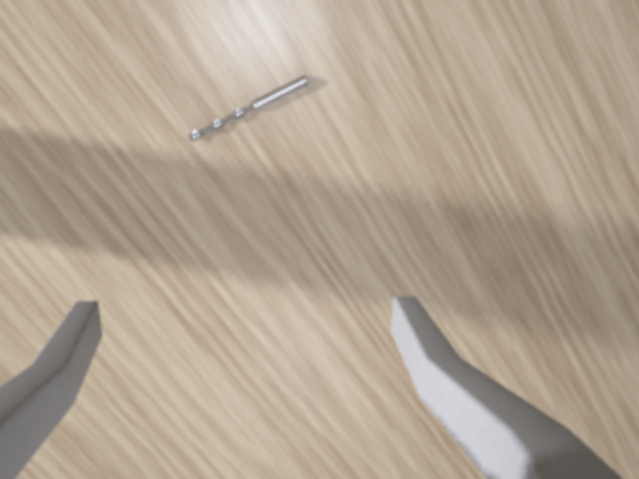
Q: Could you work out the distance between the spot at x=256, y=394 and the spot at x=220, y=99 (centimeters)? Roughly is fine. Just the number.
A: 23
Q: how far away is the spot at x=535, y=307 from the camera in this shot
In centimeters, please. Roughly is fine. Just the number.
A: 42
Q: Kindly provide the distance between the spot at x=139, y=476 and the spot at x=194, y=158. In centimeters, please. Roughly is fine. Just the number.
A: 28
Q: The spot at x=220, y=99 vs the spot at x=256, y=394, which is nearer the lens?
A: spot at x=220, y=99
